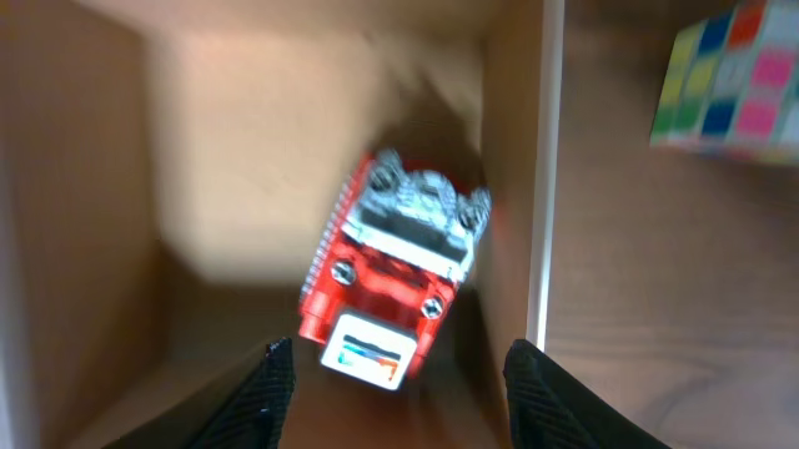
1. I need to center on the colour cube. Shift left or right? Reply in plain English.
Right, I think.
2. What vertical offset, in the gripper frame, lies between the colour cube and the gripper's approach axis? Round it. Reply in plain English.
I'd say 0.05 m up.
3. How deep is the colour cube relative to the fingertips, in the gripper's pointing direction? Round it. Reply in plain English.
About 0.10 m.
